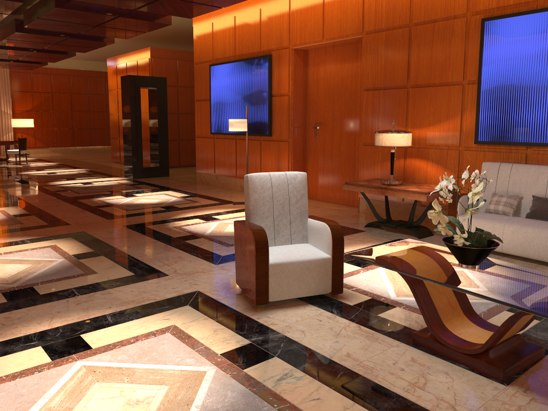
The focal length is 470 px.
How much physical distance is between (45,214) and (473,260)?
20.7 ft

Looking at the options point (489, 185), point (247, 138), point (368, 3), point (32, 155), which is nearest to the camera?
point (489, 185)

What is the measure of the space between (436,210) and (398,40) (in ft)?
14.3

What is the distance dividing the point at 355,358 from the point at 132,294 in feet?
6.32

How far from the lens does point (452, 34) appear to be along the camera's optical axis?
585cm

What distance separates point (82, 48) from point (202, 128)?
4.58 metres

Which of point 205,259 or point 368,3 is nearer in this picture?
point 205,259

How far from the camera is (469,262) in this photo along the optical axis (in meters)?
2.90

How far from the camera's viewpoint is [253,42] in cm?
886

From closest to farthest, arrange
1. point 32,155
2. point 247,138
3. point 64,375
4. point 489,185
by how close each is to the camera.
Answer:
point 64,375 → point 489,185 → point 247,138 → point 32,155

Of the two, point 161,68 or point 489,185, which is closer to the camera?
point 489,185

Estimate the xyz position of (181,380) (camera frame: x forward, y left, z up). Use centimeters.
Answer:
(256, 50, -105)

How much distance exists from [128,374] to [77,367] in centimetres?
32

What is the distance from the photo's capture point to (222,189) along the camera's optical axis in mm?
9826

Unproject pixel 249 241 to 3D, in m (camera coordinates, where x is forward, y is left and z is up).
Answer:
(3.56, 0.18, -0.41)

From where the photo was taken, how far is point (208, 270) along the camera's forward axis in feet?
14.6

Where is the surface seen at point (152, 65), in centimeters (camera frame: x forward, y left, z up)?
(1366, 349, 350)

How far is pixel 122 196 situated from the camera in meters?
8.94

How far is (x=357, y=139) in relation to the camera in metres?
7.61

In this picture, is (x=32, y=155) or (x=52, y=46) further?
(x=32, y=155)

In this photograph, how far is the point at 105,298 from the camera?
147 inches

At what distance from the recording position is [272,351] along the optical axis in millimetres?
2889

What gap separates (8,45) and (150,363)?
1176 centimetres
